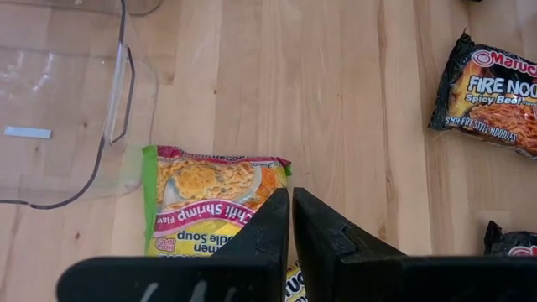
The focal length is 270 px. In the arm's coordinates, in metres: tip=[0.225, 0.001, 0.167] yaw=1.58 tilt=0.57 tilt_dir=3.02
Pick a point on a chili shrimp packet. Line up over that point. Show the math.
Chili shrimp packet: pixel (207, 191)
Spot straight below the gripper: (268, 208)
Error right in the picture ≈ -0.057 m
Error up in the picture ≈ 0.015 m
Picture right, in the arm's axes = (cos(yaw), sin(yaw)) = (cos(1.58), sin(1.58)) = (-0.009, 1.000)
Picture up, in the arm's axes = (-sin(yaw), cos(yaw)) = (-1.000, -0.009)
Move = error right × picture right + error up × picture up = -0.057 × (-0.009, 1.000) + 0.015 × (-1.000, -0.009) = (-0.014, -0.057) m
Goal = tip + move = (0.225, 0.001) + (-0.014, -0.057) = (0.211, -0.056) m
Distance to move = √((-0.014)² + (-0.057)²) = 0.059 m
Lined up to begin with (within 0.02 m)? 0.059 ≥ 0.02, so no
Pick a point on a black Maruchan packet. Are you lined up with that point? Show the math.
Black Maruchan packet: pixel (485, 107)
Spot straight below the gripper: (268, 208)
Error right in the picture ≈ 0.225 m
Error up in the picture ≈ 0.101 m
Picture right, in the arm's axes = (cos(yaw), sin(yaw)) = (cos(1.58), sin(1.58)) = (-0.009, 1.000)
Picture up, in the arm's axes = (-sin(yaw), cos(yaw)) = (-1.000, -0.009)
Move = error right × picture right + error up × picture up = 0.225 × (-0.009, 1.000) + 0.101 × (-1.000, -0.009) = (-0.103, 0.224) m
Goal = tip + move = (0.225, 0.001) + (-0.103, 0.224) = (0.122, 0.225) m
Distance to move = √((-0.103)² + 0.224²) = 0.247 m
Lined up (within 0.02 m)? 0.247 ≥ 0.02, so no
